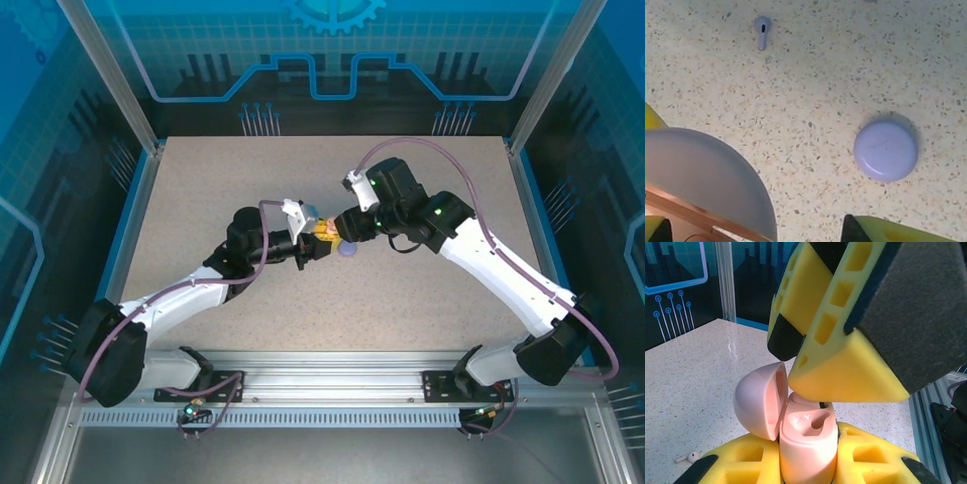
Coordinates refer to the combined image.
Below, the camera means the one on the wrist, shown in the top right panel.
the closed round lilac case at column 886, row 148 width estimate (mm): 48
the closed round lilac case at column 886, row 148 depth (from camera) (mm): 324
